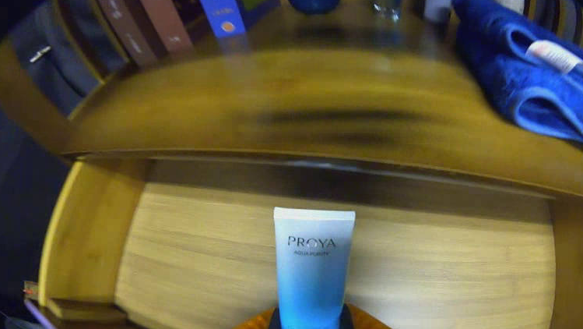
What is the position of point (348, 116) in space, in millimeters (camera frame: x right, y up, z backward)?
(31, 32, -139)

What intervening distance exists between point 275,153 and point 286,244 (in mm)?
52

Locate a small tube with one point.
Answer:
(556, 58)

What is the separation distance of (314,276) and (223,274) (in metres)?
0.12

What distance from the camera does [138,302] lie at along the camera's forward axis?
0.631 feet

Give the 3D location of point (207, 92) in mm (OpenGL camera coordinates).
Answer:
(-62, 63, -177)

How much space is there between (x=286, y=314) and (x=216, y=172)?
180 mm

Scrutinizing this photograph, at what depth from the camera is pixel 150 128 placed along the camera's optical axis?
0.533 ft

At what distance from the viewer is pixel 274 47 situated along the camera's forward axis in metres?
0.21

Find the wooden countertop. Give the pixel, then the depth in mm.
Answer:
(307,106), 149 mm

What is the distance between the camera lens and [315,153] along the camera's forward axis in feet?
0.41

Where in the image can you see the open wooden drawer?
(89, 247)

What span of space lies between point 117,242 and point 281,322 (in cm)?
21.9

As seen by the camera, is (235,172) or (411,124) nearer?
(411,124)

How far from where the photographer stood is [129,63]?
24.3 cm

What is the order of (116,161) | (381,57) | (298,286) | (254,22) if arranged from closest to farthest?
1. (298,286)
2. (381,57)
3. (116,161)
4. (254,22)

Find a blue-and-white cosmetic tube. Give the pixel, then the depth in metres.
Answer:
(313,287), 0.107 metres

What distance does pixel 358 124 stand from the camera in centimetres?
13.5

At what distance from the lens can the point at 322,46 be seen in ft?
0.66

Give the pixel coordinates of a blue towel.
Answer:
(549, 88)

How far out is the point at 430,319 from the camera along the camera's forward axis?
0.14 meters

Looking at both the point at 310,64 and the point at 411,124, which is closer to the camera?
the point at 411,124
